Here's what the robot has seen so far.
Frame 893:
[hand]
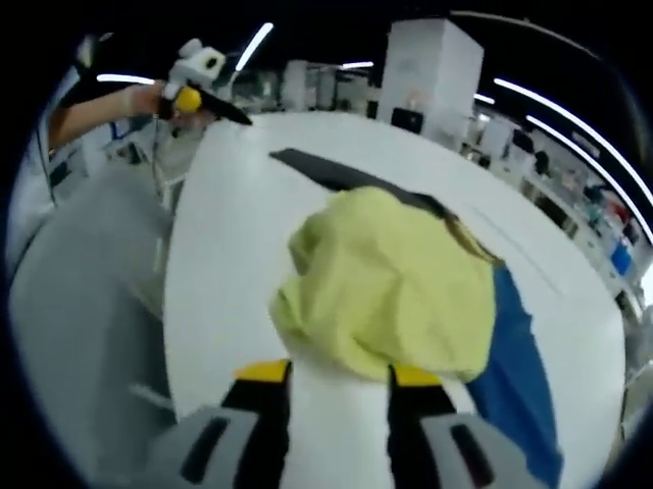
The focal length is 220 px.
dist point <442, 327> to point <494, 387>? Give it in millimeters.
90 mm.
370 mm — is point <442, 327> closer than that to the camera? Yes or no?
Yes.
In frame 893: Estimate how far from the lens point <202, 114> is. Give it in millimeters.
238 mm.
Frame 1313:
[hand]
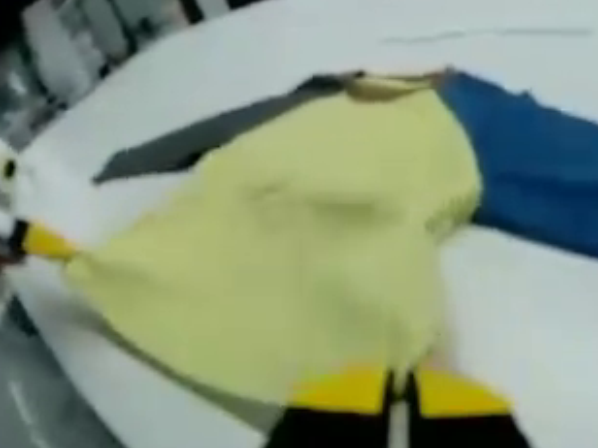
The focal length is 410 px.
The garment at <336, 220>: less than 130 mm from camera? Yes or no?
No.
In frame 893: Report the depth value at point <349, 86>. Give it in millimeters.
4066 mm.
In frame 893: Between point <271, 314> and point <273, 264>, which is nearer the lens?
Point <271, 314>.
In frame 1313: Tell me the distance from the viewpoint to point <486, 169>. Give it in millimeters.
268 mm.
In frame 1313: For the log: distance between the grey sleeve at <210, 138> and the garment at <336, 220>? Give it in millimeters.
306 mm.
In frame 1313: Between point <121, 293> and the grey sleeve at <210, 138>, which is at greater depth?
The grey sleeve at <210, 138>.
